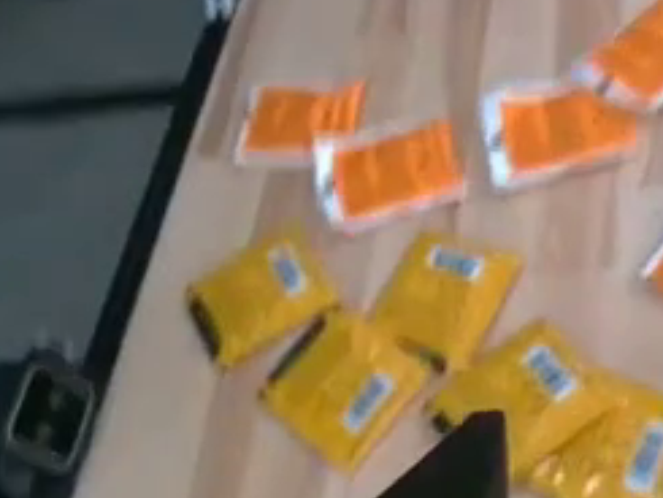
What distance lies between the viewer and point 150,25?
7.040 ft

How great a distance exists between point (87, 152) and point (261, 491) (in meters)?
1.66

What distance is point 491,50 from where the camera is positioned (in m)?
0.54

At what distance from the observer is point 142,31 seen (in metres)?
2.16

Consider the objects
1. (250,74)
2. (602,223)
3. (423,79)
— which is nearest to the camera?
(602,223)

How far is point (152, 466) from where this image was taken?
1.542ft

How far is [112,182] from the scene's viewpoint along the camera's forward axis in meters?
1.92

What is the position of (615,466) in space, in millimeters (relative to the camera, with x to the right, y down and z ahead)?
(123, 95, 366)

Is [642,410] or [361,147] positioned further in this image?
[361,147]

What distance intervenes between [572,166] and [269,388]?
19.8 cm

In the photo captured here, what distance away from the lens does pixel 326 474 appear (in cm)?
42.8

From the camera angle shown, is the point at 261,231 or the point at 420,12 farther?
the point at 420,12

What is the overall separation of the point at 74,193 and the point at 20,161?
0.20 meters

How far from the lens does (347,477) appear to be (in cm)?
42.2

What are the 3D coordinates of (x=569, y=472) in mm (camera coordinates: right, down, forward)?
(105, 99, 374)

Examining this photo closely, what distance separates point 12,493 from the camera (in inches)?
18.81

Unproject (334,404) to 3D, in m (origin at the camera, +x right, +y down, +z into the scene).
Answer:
(0.003, 0.077, 0.441)

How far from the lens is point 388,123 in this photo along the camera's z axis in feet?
1.76

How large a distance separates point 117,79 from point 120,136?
0.582 ft

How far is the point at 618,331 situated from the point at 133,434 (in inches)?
10.12

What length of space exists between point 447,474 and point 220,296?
431 millimetres

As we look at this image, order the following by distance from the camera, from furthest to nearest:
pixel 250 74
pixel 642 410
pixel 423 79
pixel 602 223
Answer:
pixel 250 74 > pixel 423 79 > pixel 602 223 > pixel 642 410

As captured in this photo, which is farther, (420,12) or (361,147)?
(420,12)
